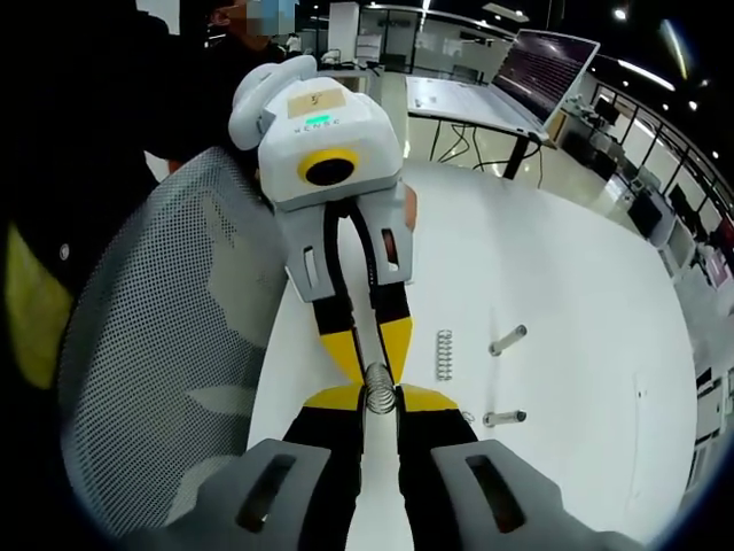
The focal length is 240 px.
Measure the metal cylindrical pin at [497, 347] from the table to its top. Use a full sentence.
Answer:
As it sits, the metal cylindrical pin at [497, 347] is 0.058 m tall.
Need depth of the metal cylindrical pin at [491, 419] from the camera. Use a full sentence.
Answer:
In this image, the depth of the metal cylindrical pin at [491, 419] is roughly 0.190 m.
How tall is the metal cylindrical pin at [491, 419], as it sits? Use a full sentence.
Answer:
The metal cylindrical pin at [491, 419] stands 0.058 m high.
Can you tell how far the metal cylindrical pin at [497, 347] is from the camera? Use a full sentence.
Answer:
The estimated depth of the metal cylindrical pin at [497, 347] from the camera is 0.231 m.
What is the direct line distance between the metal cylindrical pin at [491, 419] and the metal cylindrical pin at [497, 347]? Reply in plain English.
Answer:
Straight-line distance, the metal cylindrical pin at [491, 419] to the metal cylindrical pin at [497, 347]: 0.078 m.
